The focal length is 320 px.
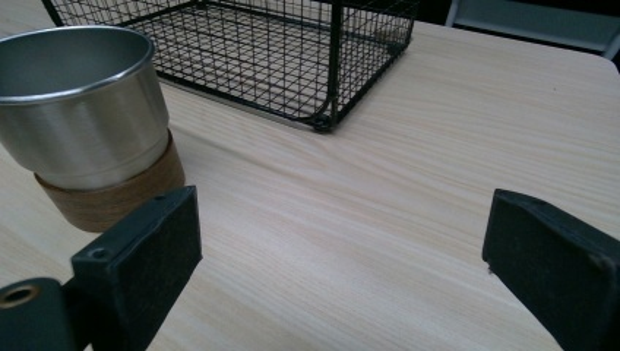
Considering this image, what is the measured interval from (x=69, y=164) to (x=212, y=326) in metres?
0.095

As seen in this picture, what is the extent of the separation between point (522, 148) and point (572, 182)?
40 millimetres

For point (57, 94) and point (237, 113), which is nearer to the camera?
point (57, 94)

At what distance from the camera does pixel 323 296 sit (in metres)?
0.151

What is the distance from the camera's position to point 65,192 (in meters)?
0.152

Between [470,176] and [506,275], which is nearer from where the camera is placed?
[506,275]

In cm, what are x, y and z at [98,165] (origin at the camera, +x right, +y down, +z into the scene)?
(-9.6, -0.4, 14.4)

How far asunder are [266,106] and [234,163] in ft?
0.245

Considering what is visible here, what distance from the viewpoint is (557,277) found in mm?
67

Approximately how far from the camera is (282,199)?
0.642 ft

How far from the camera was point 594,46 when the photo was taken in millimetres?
1683

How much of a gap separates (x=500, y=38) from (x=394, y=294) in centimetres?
41.6

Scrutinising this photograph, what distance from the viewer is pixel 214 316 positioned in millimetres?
142

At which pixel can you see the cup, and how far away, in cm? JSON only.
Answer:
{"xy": [81, 94], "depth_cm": 12.0}

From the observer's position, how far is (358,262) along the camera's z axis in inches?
6.49

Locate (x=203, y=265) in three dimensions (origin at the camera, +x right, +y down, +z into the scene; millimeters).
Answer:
(-53, 46, 161)

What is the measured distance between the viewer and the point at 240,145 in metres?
0.233

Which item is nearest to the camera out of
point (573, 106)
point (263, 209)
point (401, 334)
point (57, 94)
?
point (57, 94)
